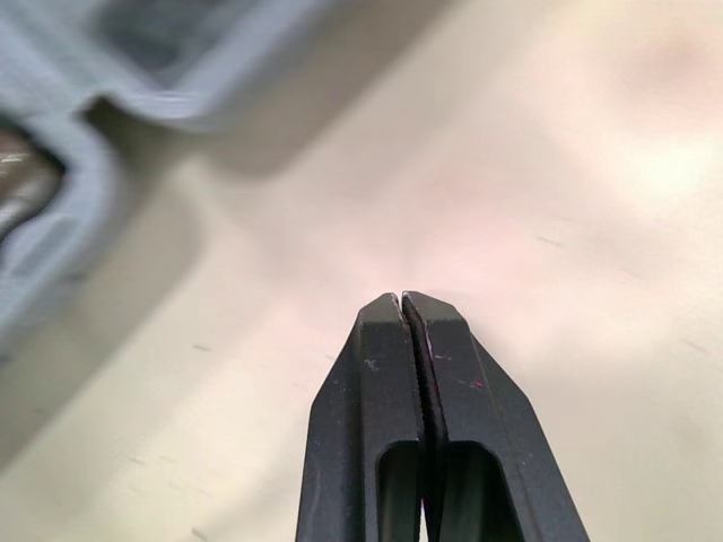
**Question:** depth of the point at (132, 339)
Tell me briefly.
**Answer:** The depth is 10.9 cm.

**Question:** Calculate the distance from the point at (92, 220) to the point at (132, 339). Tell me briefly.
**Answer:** It comes to 3.1 cm.

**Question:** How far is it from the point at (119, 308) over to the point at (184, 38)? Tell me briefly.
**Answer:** Roughly 6.4 cm in a straight line.

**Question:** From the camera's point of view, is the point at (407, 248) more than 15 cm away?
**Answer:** No

